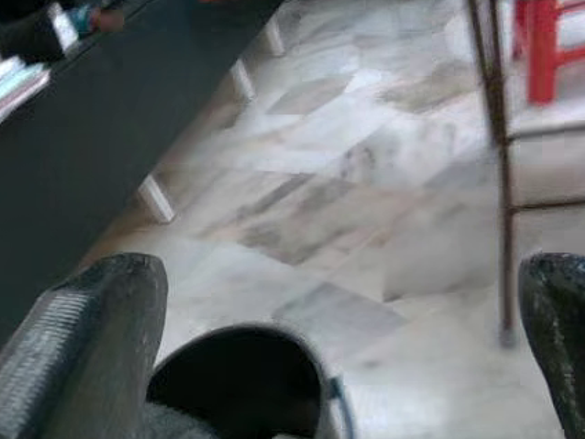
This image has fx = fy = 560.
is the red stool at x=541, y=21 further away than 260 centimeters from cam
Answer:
No
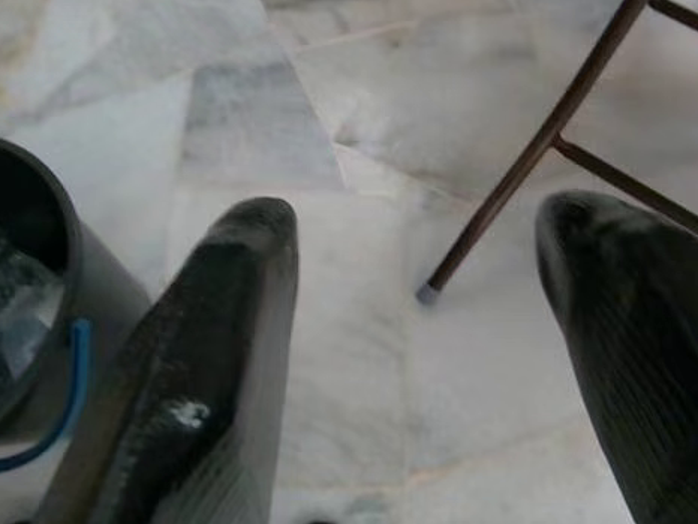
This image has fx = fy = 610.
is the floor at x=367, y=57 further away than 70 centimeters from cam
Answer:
Yes
